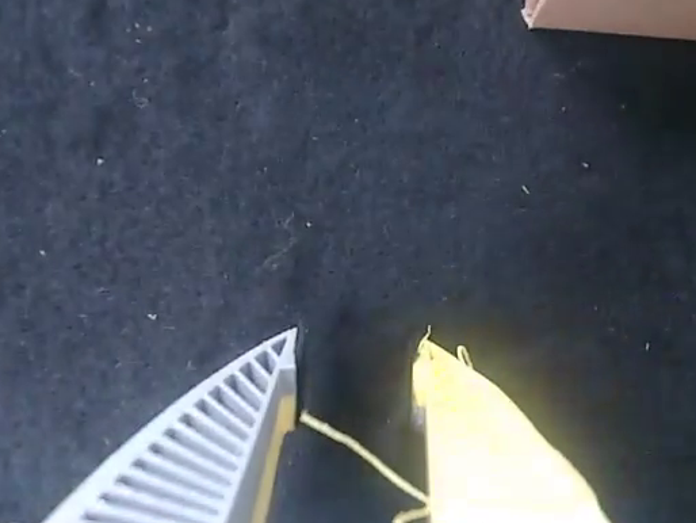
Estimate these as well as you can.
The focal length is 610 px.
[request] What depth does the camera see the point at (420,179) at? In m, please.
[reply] About 0.144 m.
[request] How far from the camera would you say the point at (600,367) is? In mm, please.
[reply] It's 138 mm away.
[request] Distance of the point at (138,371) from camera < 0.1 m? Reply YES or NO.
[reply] NO
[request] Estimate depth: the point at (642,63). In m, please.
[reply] I'd estimate 0.143 m.
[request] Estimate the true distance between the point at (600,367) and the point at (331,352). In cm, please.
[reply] It comes to 6.1 cm.
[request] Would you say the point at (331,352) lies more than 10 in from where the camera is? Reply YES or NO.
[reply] NO
